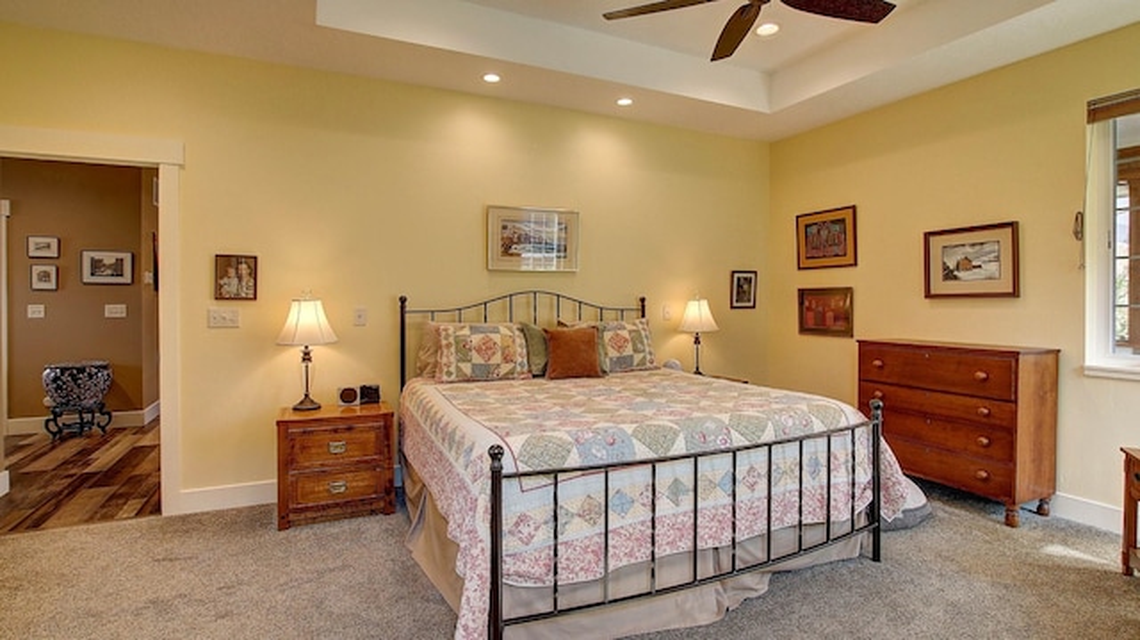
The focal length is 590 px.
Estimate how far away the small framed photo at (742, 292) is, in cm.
548.8
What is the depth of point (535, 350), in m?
4.059
